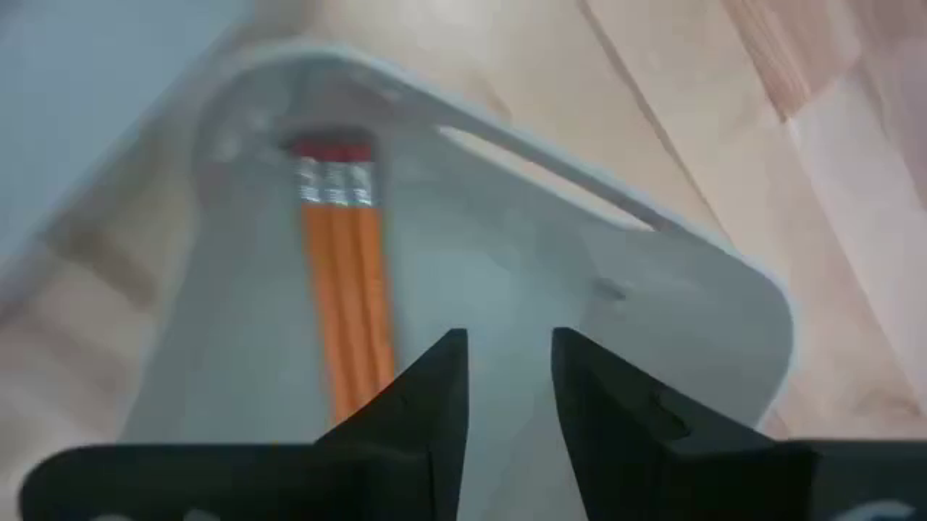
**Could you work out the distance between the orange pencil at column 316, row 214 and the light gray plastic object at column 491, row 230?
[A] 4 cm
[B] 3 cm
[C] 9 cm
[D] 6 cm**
D

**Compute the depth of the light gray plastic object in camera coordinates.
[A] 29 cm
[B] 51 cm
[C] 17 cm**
C

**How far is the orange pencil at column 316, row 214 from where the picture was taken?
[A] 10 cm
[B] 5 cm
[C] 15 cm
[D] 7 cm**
C

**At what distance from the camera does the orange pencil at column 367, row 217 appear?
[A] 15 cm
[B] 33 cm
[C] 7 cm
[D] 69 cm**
A

